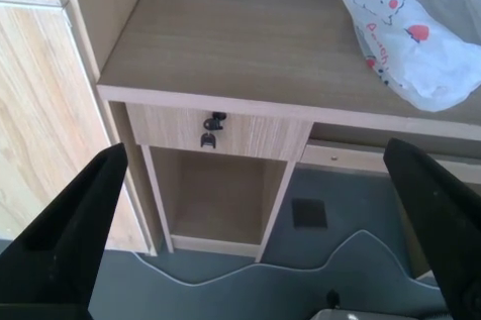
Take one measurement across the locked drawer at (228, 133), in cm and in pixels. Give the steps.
Real size ≈ 27.5 cm
Edge pixels: (132, 124), (305, 141)
Size in pixels = √((305 - 132)² + (141 - 124)²) = 174 px
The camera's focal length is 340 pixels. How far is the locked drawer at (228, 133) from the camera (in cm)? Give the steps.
Depth = focal length · real size / size in pixels = 340 · 27.5 / 174 = 53.7 cm
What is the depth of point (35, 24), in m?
0.386
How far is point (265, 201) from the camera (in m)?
0.892
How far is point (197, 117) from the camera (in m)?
0.493
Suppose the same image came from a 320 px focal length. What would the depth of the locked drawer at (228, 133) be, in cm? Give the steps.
Depth = focal length · real size / size in pixels = 320 · 27.5 / 174 = 50.6 cm
